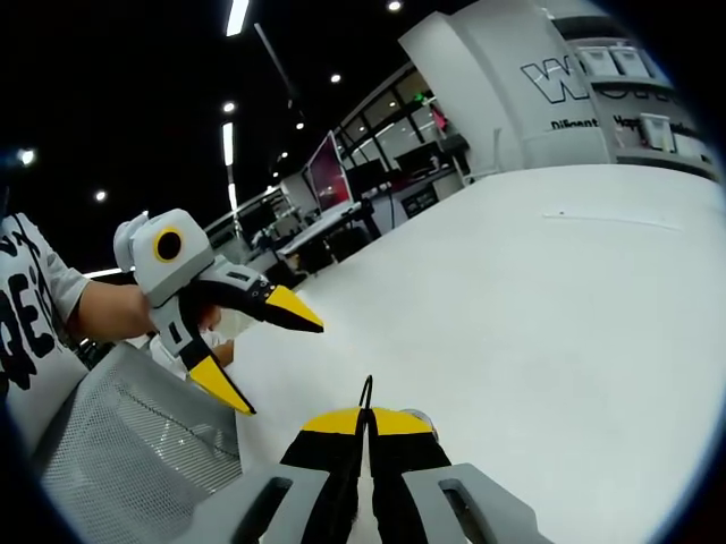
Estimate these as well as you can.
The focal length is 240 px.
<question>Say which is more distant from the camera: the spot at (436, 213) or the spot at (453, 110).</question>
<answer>The spot at (453, 110) sits farther back.</answer>
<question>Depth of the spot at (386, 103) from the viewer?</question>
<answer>About 288.9 cm from the camera.</answer>
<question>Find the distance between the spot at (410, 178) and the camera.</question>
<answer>It's 227.0 cm away.</answer>
